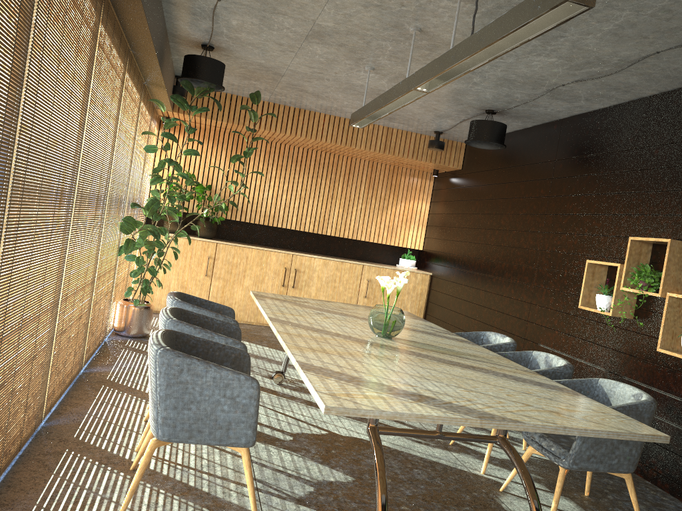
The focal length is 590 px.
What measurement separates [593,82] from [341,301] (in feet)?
18.1

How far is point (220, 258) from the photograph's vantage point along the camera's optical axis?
31.0 ft

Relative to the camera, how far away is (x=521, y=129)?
808 centimetres

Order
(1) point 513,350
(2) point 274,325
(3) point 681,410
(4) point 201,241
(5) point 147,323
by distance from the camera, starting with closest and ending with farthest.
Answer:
(2) point 274,325 < (3) point 681,410 < (1) point 513,350 < (5) point 147,323 < (4) point 201,241

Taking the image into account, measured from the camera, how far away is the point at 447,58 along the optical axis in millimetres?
3978

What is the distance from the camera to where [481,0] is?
167 inches

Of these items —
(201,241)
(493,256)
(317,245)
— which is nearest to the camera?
(493,256)

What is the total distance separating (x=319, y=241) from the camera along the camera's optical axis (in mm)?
10631

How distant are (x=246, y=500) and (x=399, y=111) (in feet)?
19.5

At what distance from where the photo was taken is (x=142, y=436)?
4.03 meters

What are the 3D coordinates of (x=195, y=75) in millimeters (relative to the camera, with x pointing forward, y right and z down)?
(6303, -1553, -1923)

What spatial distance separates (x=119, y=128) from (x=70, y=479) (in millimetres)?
3342

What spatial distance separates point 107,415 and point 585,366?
4.58 meters

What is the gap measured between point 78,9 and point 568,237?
536cm

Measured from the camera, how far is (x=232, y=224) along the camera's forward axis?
10.3 m

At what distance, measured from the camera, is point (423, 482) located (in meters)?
4.28

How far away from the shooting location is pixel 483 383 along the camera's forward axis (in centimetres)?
354

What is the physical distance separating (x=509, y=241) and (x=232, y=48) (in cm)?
427

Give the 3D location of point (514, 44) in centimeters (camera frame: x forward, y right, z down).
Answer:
(332, 97, -119)

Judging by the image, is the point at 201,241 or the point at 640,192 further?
the point at 201,241

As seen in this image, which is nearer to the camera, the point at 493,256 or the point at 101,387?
the point at 101,387

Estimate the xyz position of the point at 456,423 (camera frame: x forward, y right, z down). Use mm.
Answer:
(2716, 531, 773)

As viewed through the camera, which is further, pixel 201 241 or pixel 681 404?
pixel 201 241
